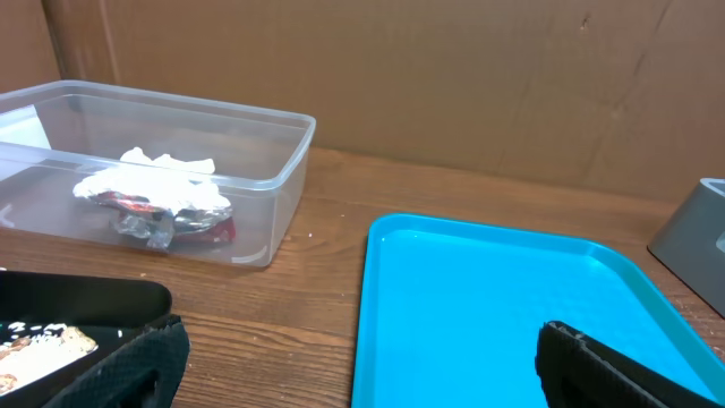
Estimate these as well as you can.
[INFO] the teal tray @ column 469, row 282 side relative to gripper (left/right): right
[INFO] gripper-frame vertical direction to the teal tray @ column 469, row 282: down
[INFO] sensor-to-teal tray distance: 366 mm
